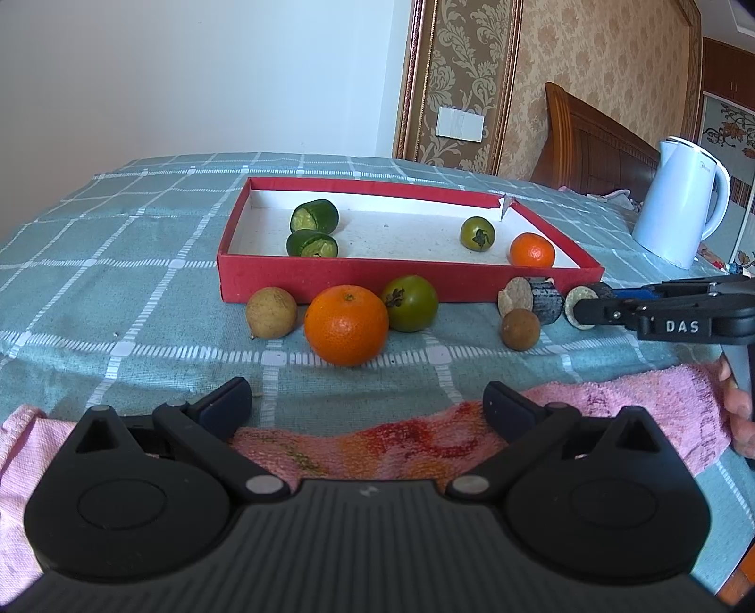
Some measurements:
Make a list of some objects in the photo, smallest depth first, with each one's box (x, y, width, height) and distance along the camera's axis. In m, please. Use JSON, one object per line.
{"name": "orange fruit", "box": [304, 285, 85, 81], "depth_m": 0.161}
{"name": "brown round fruit", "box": [245, 287, 52, 52], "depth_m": 0.176}
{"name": "green round fruit", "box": [381, 275, 57, 57], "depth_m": 0.193}
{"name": "checkered tablecloth", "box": [0, 153, 755, 415], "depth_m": 0.197}
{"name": "brown round fruit", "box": [500, 309, 40, 42], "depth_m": 0.197}
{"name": "green cucumber piece", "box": [286, 229, 52, 28], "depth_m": 0.228}
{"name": "green cucumber piece", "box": [290, 199, 49, 35], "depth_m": 0.277}
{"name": "orange fruit", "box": [509, 232, 47, 36], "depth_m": 0.287}
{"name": "green round fruit", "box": [460, 216, 35, 35], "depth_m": 0.308}
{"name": "red white box", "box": [217, 177, 387, 127], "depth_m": 0.330}
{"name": "wooden headboard", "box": [531, 82, 129, 119], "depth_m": 1.115}

